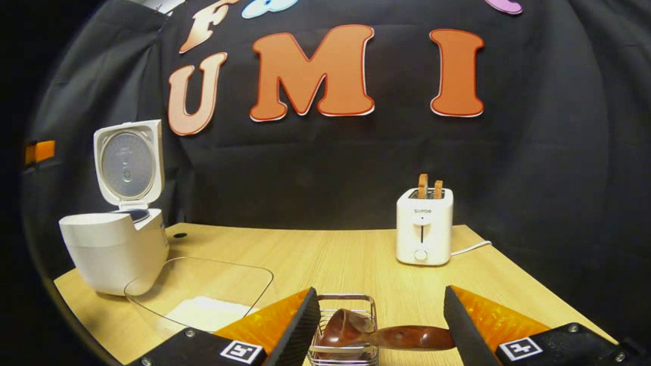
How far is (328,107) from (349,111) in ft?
0.19

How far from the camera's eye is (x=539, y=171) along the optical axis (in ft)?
1.53

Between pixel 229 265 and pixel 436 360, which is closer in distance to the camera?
pixel 436 360

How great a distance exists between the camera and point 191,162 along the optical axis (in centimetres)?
77.2

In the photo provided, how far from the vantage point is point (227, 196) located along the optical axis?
77.7 cm

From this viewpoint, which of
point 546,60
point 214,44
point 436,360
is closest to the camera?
point 436,360

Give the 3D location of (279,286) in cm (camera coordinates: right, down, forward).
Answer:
(-10.4, 23.9, 45.3)

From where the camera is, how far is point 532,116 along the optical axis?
0.47 meters

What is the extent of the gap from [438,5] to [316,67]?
16.86 inches

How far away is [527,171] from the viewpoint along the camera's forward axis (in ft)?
1.63

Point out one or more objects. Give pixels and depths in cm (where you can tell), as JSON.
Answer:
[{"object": "wooden spoon", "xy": [384, 336]}, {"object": "chopstick holder", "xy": [344, 350]}, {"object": "worktop", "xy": [375, 270], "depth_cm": 48.9}]

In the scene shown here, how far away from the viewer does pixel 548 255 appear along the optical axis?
43.1 cm

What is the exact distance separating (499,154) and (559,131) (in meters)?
0.20

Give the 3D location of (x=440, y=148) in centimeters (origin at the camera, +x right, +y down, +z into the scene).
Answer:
(30.7, -10.8, 59.2)

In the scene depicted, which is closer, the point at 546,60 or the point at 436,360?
the point at 436,360

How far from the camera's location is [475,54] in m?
0.48

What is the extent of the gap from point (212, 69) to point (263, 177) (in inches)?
18.16

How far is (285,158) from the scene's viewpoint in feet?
2.29
